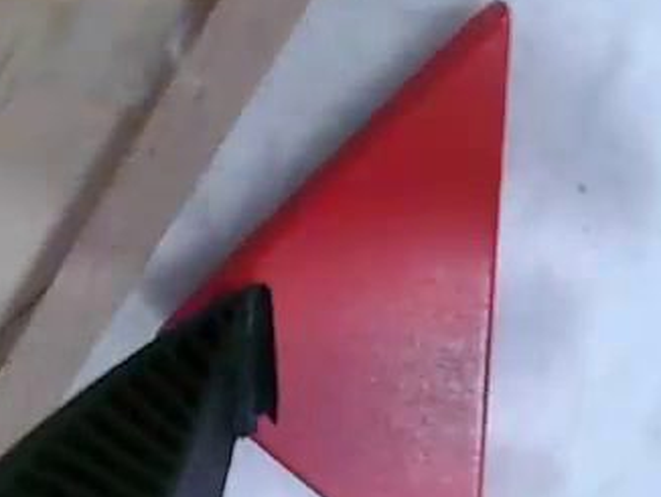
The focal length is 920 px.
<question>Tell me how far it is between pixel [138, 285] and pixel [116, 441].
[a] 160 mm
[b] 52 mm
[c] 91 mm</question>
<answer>[b]</answer>
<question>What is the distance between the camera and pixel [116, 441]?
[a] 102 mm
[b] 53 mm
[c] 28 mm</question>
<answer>[a]</answer>
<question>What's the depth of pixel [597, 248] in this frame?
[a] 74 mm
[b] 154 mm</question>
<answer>[b]</answer>
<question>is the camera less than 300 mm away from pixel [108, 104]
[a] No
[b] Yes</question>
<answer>[b]</answer>
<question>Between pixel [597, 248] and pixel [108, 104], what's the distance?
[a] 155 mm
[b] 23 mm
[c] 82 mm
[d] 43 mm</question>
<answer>[c]</answer>
